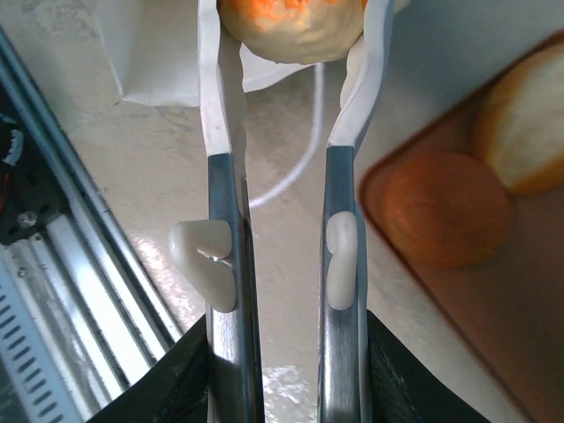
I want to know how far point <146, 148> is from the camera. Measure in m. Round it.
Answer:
Approx. 0.34m.
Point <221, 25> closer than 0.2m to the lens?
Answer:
Yes.
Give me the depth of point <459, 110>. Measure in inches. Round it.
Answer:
Approx. 12in.
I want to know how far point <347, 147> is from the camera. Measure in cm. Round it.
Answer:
Approx. 8cm.
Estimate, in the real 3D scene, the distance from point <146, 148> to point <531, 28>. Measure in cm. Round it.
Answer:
Approx. 38cm.
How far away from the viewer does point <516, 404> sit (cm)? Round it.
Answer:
Approx. 26cm.
